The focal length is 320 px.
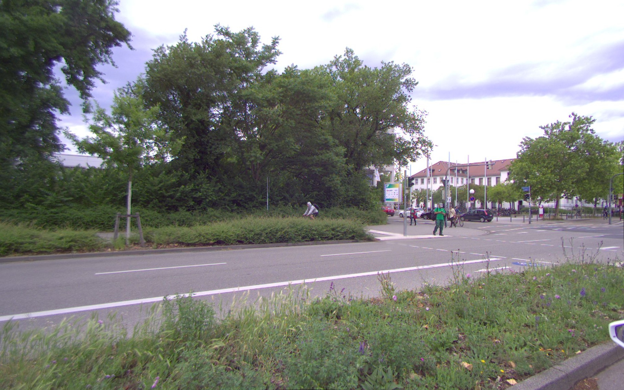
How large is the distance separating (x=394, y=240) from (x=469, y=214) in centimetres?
2933

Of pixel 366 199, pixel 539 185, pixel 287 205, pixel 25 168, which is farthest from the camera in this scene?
pixel 539 185

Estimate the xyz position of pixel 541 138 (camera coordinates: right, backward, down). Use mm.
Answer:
(27567, -38834, -6883)

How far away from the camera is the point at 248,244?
12.2 meters

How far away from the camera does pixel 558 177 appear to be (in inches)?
1526

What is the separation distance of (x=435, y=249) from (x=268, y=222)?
21.1 feet

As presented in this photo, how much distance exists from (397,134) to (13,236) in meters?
33.0

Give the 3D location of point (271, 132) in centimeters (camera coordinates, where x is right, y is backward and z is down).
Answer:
(-327, -2430, -477)

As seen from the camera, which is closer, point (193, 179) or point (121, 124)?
point (121, 124)

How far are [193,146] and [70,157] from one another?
37.4m

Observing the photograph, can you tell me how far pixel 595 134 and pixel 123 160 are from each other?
46680mm

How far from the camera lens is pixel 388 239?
14.9 m

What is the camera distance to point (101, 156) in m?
10.6

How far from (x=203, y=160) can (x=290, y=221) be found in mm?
10034

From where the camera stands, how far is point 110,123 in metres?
11.0

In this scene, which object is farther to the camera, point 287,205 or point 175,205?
point 287,205

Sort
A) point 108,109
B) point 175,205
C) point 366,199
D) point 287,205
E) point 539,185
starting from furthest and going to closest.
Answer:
point 539,185, point 366,199, point 287,205, point 175,205, point 108,109

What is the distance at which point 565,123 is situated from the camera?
40.5m

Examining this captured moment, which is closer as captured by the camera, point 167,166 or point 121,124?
point 121,124

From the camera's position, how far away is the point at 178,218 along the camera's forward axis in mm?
17037

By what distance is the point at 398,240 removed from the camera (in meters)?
14.2

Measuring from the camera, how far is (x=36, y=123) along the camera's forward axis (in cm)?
3048

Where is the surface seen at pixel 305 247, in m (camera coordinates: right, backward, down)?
(-0.34, -11.56, 1.75)
